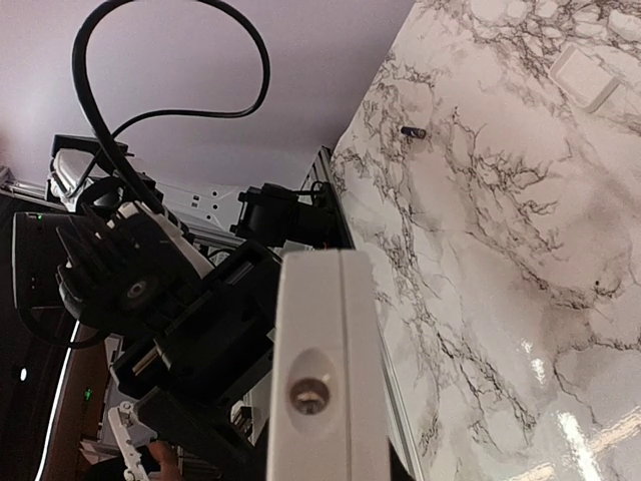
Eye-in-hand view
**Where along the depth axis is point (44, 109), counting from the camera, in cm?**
Roughly 52.6cm.

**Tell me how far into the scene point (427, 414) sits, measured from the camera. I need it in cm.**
Roughly 26.6cm.

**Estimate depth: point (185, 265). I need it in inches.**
Roughly 4.4in.

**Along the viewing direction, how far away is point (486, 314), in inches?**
Roughly 9.5in.

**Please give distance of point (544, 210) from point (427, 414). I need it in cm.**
Roughly 19.5cm.

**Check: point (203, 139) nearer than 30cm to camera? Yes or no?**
No.

